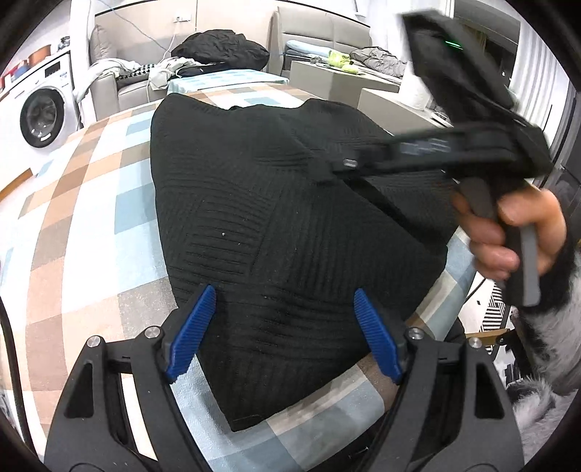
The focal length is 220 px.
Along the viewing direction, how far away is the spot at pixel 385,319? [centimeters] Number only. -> 7.6
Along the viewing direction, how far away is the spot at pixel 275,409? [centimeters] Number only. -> 9.4
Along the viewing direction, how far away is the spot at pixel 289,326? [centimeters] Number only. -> 12.0
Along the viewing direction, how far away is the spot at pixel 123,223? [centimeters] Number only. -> 18.7
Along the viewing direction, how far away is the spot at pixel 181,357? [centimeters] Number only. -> 6.3
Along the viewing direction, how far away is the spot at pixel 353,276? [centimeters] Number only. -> 14.7
